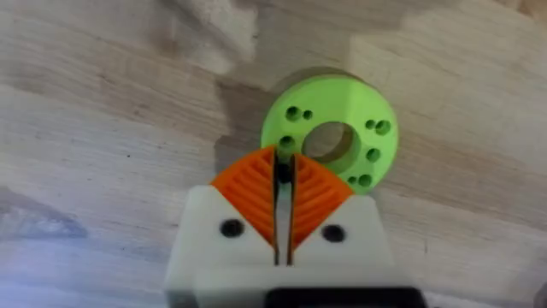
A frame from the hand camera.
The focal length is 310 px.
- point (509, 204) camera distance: 255 mm
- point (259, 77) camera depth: 204 mm
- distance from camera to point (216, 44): 195 mm
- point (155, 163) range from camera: 219 mm
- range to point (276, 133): 212 mm
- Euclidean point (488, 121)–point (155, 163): 241 mm
